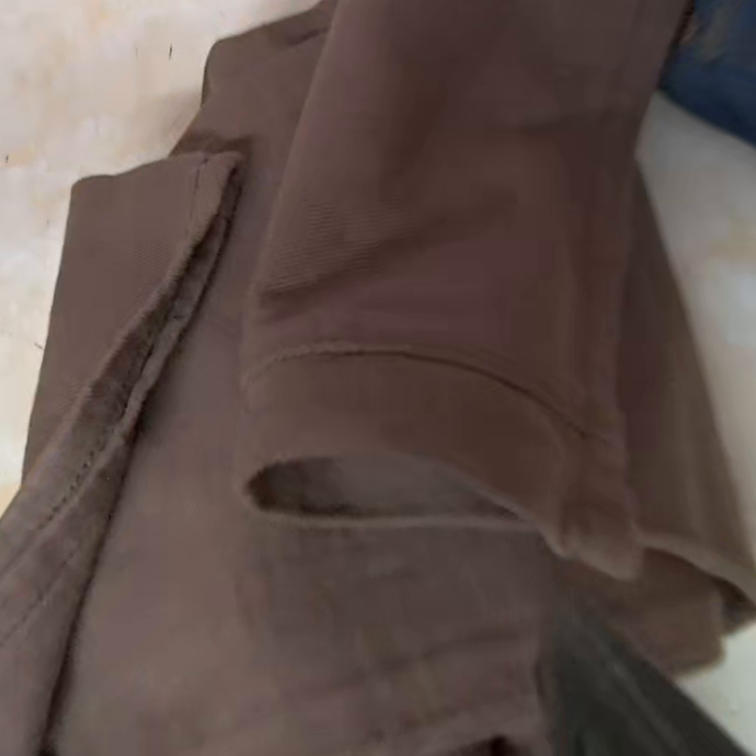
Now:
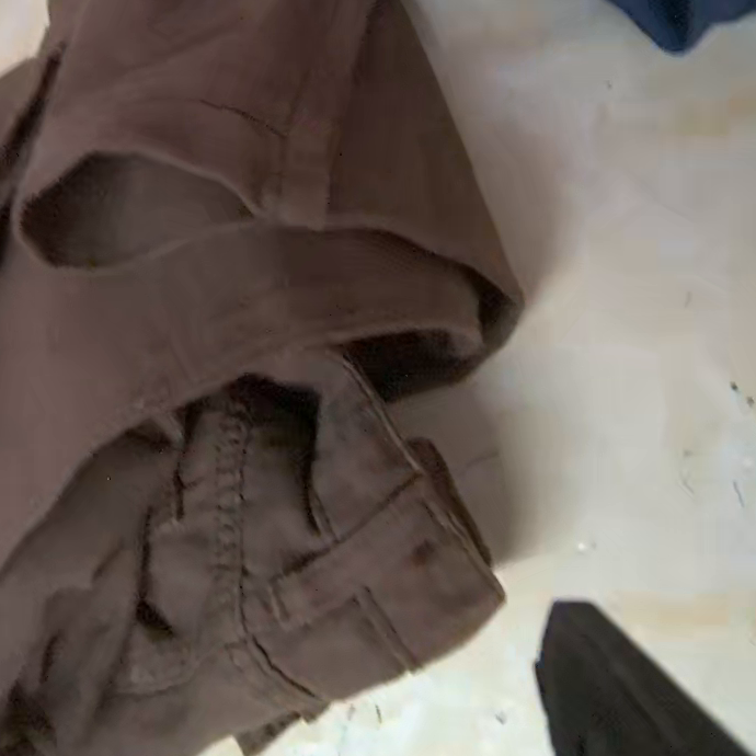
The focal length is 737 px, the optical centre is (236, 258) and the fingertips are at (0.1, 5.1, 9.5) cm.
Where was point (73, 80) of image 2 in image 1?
[290, 247]
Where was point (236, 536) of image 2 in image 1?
out of view
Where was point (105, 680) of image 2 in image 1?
out of view
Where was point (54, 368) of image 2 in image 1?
[251, 641]
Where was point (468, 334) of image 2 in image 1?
[714, 655]
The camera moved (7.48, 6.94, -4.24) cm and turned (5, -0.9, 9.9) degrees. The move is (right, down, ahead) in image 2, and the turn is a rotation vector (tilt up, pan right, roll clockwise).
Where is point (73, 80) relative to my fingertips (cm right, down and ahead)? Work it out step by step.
Match in image 1: (290, 247)
Lens distortion: small
Corrected for the turn = (290, 247) rotated by (-5, 0.9, -9.9) degrees = (305, 301)
Shift in x = 305 - 73 = 232 px
Pixels from centre = 305 - 236 = 69 px
Depth = (focal length · move right - pixels from centre · move ahead) / shift = (737 · 7.48 - 69 · (-4.24)) / 232 = (5512.76 - (-292.56)) / 232 = 5805.32 / 232 = 25.0 cm
Right of the camera ≈ -5.5 cm
Down from the camera ≈ -5.6 cm
From the fingertips = (right, down, depth) - fingertips = (-5.5, -5.6, 25.0) - (0.1, 5.1, 9.5) = (-5.6, -10.7, 15.5) cm
Would closing now pinch that exact spot? no
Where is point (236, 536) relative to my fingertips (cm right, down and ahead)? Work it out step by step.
Match in image 1: out of view, so can't triangulate
Depth ≈ 22.7 cm
Right of the camera ≈ 0.0 cm
Down from the camera ≈ 8.0 cm
From the fingertips = (right, down, depth) - fingertips = (0.0, 8.0, 22.7) - (0.1, 5.1, 9.5) = (-0.1, 2.9, 13.2) cm
Would closing now pinch that exact spot? no
